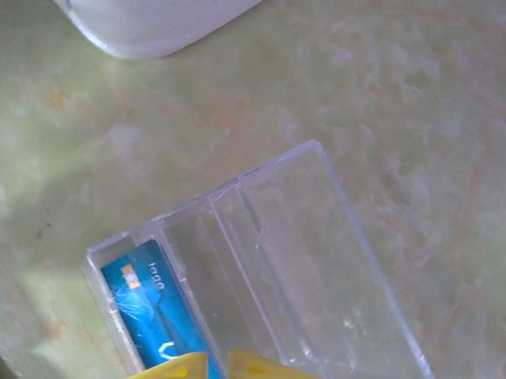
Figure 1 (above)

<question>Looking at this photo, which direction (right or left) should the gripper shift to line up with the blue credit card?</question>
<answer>Left.</answer>
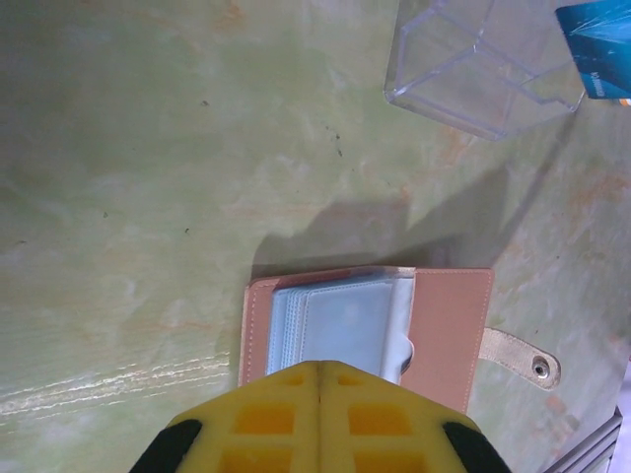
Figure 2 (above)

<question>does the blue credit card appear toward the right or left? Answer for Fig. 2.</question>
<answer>Right.</answer>
